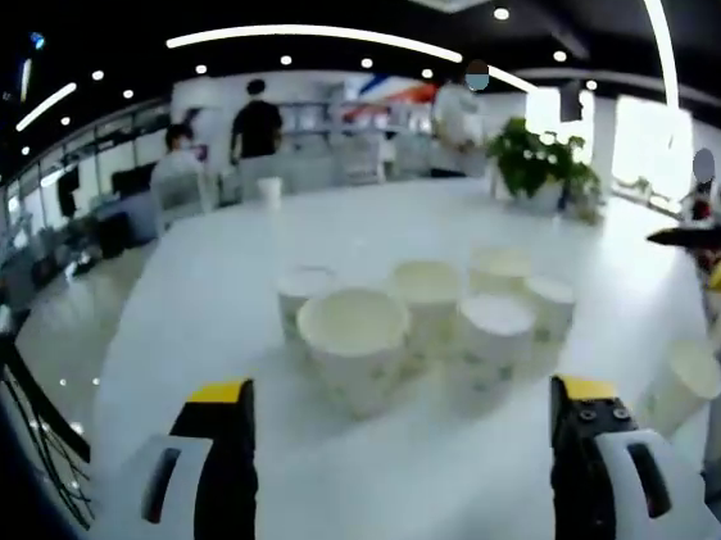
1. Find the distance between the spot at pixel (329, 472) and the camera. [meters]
Roughly 0.15 m.
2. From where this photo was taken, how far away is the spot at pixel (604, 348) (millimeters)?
Roughly 207 mm.
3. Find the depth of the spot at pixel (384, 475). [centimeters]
Roughly 14 cm.
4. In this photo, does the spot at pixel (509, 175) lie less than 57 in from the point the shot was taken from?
Yes.
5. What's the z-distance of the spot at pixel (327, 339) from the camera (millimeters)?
Roughly 162 mm.
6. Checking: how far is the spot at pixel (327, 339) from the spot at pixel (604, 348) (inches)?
Roughly 12 in.
